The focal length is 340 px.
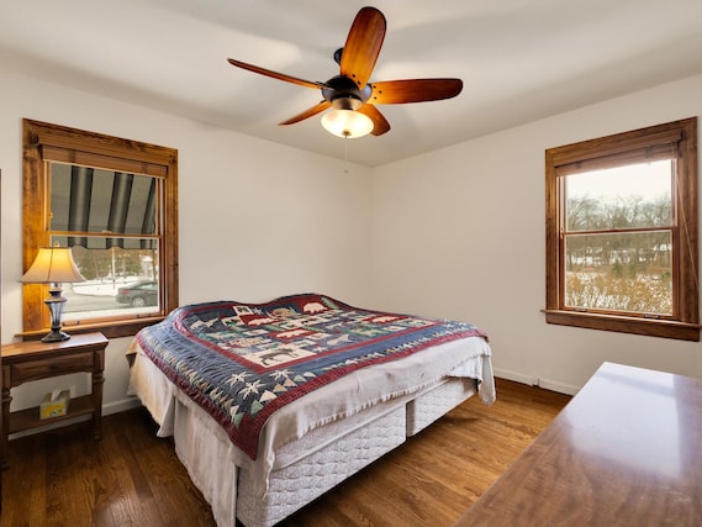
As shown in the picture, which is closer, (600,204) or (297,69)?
(297,69)

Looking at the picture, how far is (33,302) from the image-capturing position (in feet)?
8.07

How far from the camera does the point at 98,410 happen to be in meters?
2.36

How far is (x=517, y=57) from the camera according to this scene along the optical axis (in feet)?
7.09

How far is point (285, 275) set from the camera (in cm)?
382

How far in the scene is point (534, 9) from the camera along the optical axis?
1.75 meters

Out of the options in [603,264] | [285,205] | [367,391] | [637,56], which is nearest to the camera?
[367,391]

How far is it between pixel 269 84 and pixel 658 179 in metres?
3.04

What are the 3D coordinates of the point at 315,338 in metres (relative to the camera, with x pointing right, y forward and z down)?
(-0.24, 2.36, 0.52)

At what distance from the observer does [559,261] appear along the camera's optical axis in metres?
3.08

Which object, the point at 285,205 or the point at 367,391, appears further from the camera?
the point at 285,205

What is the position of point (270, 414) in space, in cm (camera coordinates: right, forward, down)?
(-32, 136, 60)

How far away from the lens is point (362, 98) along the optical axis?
1.99 meters

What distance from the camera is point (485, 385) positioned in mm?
2633

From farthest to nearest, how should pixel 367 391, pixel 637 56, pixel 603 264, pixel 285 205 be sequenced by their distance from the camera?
pixel 285 205
pixel 603 264
pixel 637 56
pixel 367 391

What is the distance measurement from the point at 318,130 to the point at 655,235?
301 cm

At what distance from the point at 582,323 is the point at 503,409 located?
1.01m

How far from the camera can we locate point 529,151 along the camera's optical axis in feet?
10.5

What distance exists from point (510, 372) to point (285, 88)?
10.7 ft

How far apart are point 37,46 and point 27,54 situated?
0.16 m

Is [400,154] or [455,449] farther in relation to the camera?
[400,154]

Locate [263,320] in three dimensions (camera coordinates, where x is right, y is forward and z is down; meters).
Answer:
(-0.76, 3.01, 0.50)

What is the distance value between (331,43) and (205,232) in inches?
79.0
